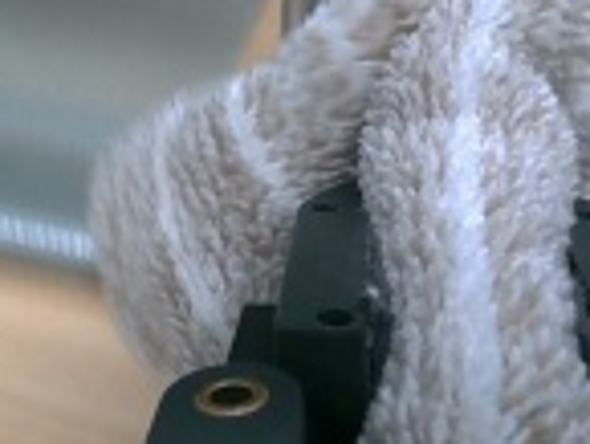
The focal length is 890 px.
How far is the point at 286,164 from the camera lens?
0.415 ft

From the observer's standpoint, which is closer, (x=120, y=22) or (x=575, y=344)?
(x=575, y=344)

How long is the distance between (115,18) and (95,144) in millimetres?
42

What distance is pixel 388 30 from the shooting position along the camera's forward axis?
0.129 metres

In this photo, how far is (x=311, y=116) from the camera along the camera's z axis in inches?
5.05

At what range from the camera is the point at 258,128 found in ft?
0.427

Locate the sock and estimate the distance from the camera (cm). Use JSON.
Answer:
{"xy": [514, 91], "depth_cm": 11.7}

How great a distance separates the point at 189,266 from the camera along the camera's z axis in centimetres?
12.2

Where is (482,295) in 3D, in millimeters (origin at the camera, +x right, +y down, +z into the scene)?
(19, 7, 87)

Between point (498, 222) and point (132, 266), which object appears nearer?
point (498, 222)

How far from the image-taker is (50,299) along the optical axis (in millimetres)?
165

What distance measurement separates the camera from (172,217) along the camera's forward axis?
12.7 cm

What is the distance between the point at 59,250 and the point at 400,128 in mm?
84

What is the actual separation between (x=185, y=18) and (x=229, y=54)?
0.66 inches

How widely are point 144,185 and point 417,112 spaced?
43 mm

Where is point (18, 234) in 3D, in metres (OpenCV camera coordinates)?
(-0.052, 0.002, 0.173)

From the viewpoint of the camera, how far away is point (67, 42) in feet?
0.686

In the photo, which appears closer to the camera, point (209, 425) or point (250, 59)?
point (209, 425)
